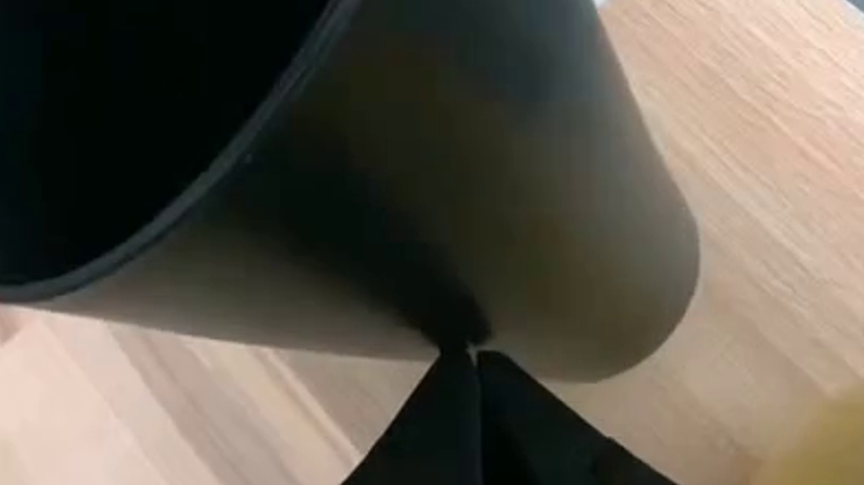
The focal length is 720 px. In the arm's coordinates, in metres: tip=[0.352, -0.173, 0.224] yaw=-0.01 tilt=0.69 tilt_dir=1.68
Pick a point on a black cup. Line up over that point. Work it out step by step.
Black cup: at (281, 139)
Spot straight below the gripper: (486, 457)
Gap right in the picture ≈ -0.017 m
Gap up in the picture ≈ 0.011 m
Picture right, in the arm's axes = (cos(yaw), sin(yaw)) = (cos(-0.01), sin(-0.01)) = (1.000, -0.010)
Picture up, in the arm's axes = (-sin(yaw), cos(yaw)) = (0.010, 1.000)
Move = gap right × picture right + gap up × picture up = -0.017 × (1.000, -0.010) + 0.011 × (0.010, 1.000) = (-0.017, 0.011) m
Goal = tip + move = (0.352, -0.173) + (-0.017, 0.011) = (0.335, -0.162) m
Length of the move = √((-0.017)² + 0.011²) = 0.02025 m
Already lined up (within 0.02 m)? 0.02025 ≥ 0.02, so no
